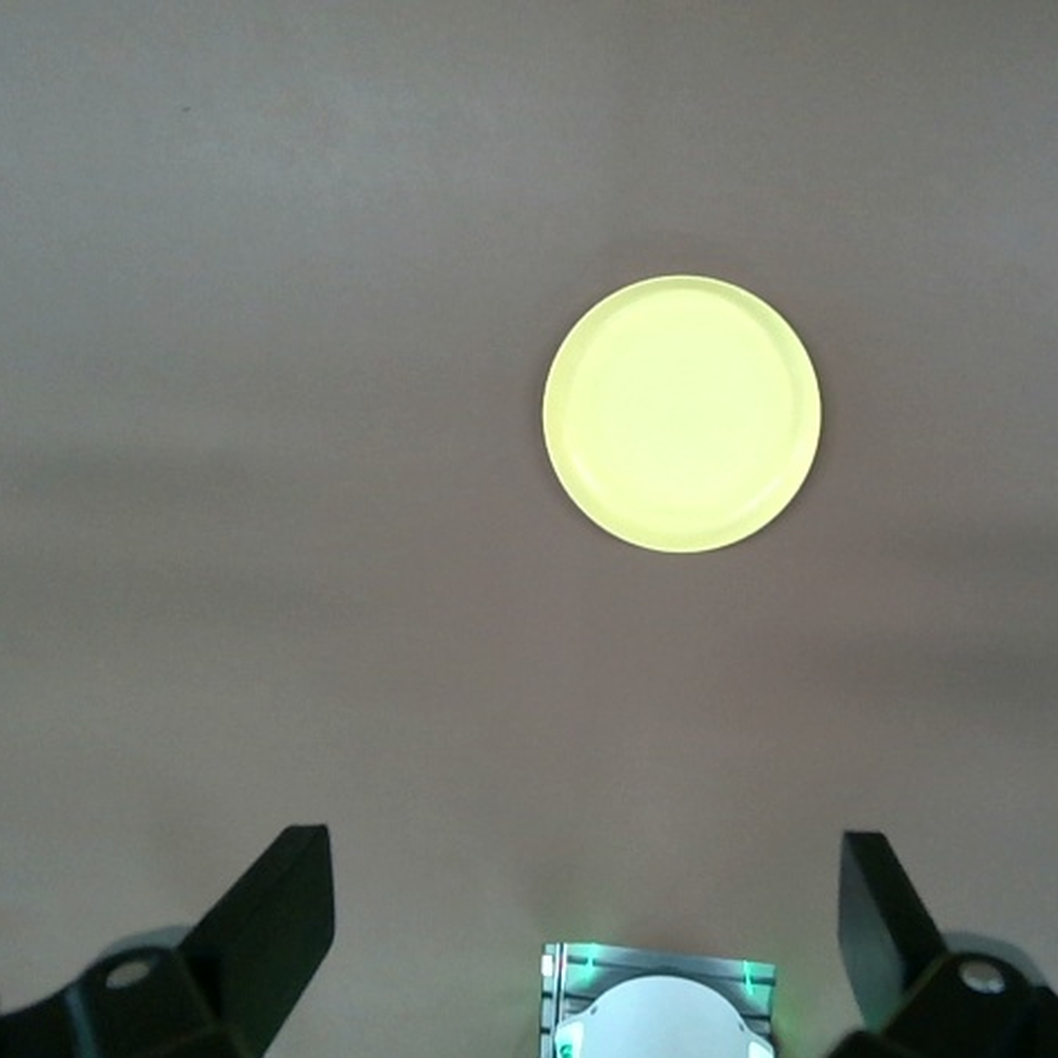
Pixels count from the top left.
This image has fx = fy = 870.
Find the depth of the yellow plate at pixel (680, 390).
58.3 centimeters
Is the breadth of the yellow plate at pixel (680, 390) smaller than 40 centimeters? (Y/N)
Y
